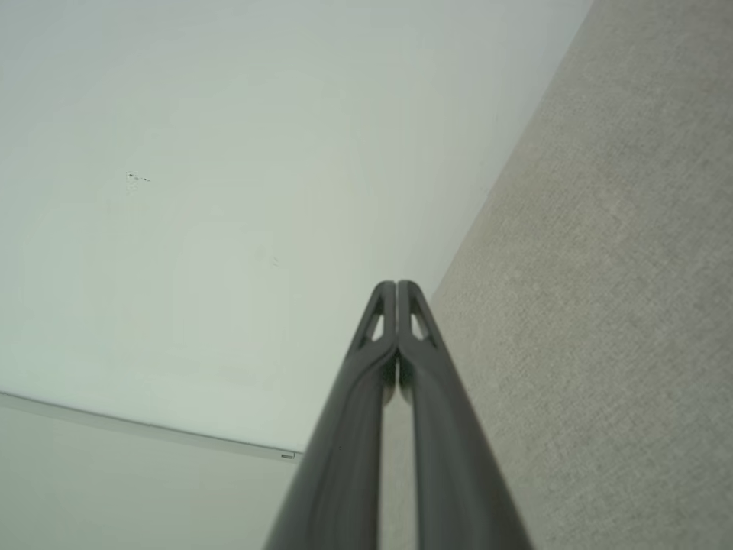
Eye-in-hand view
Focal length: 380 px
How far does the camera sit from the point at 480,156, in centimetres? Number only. 59
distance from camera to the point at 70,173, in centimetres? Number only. 61
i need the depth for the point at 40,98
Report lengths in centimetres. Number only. 54
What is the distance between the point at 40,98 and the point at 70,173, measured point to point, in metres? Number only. 0.11
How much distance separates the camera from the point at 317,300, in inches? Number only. 30
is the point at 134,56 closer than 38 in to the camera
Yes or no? Yes
